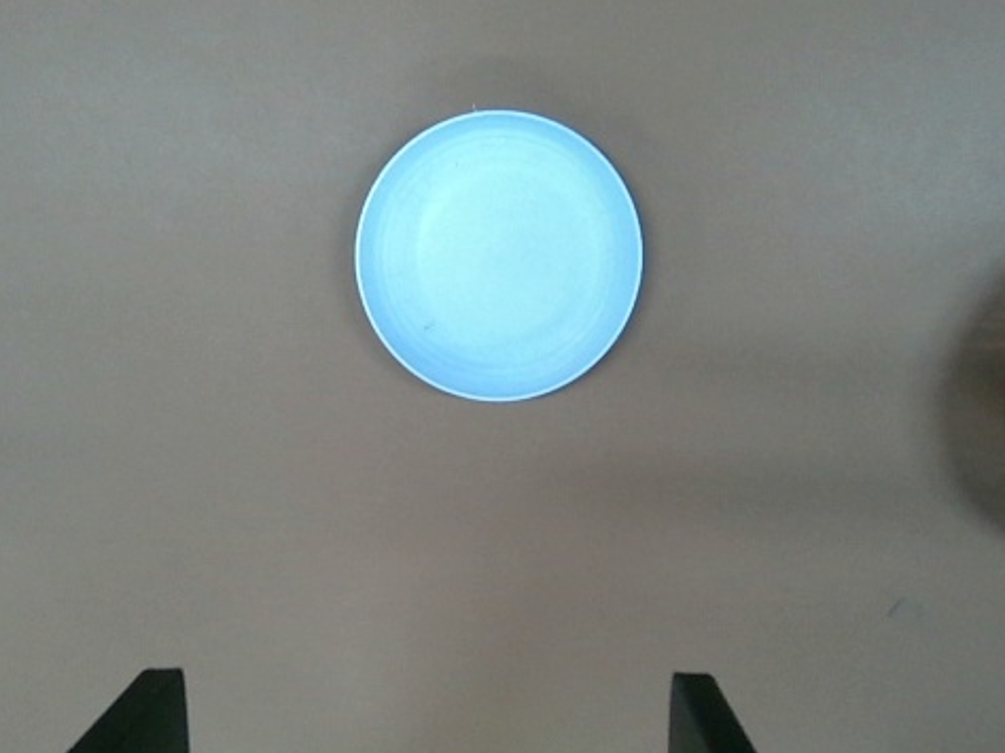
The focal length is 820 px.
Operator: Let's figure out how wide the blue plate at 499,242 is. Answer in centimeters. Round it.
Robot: 20 centimeters.
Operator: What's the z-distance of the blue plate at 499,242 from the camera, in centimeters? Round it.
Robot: 59 centimeters.
